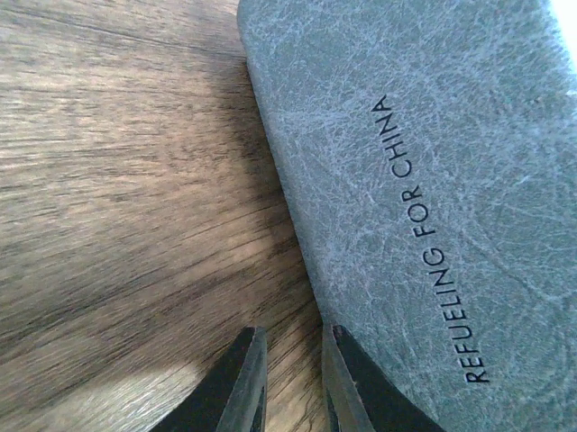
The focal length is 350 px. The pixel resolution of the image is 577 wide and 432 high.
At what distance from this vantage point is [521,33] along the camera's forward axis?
0.202 ft

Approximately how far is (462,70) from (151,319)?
85 mm

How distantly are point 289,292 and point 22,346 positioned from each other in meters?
0.071

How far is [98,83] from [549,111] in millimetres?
97

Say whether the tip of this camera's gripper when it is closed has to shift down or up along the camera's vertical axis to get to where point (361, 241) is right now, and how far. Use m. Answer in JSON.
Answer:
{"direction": "up", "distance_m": 0.029}

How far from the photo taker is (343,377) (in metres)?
0.066

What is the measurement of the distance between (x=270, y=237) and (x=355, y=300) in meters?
0.037

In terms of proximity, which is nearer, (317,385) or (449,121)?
(449,121)

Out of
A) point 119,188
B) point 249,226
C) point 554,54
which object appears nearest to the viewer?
point 554,54

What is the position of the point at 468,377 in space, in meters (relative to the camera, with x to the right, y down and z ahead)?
(0.038, 0.034, 0.076)

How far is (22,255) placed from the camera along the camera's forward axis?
6.7cm

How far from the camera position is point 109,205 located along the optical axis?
8.1 centimetres

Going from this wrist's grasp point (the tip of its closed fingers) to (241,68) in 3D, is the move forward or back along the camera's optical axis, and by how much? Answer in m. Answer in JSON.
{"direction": "forward", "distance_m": 0.030}

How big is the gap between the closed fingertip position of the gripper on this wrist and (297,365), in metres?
0.019

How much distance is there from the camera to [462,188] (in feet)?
0.233

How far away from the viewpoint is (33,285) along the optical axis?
6.7cm

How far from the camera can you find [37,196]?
0.071 meters

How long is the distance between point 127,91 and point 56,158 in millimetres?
27

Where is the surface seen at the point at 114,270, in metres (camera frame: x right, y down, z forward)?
(-0.040, 0.011, 0.078)

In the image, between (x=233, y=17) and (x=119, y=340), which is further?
(x=233, y=17)

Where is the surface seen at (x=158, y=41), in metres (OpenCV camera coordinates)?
(-0.039, -0.051, 0.101)

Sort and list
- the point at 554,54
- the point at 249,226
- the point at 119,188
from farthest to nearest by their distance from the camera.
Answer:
the point at 249,226 → the point at 119,188 → the point at 554,54

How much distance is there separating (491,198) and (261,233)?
0.067m

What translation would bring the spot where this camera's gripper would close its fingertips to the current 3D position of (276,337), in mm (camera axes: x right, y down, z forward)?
(-5, 1, 12)

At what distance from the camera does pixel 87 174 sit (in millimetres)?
79

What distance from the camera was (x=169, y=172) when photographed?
9.4 cm

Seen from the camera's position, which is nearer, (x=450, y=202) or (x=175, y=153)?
(x=450, y=202)
